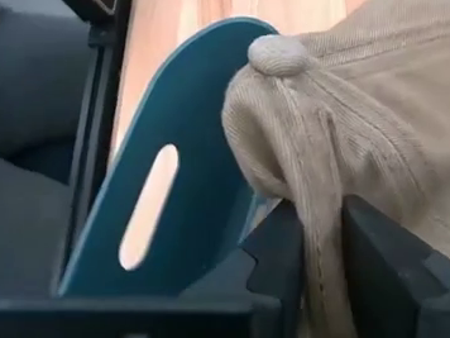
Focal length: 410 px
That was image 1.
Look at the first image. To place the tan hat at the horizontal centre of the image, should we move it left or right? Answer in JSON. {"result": "left"}
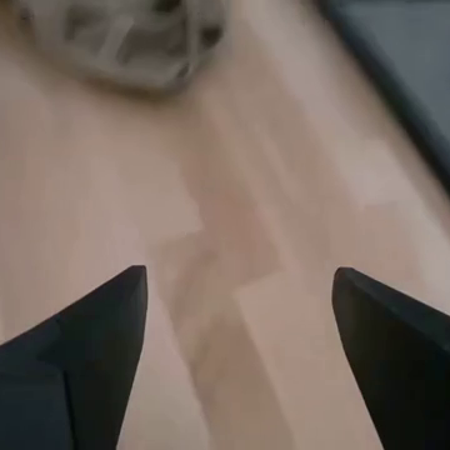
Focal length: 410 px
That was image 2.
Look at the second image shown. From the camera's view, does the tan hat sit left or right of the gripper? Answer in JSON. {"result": "left"}
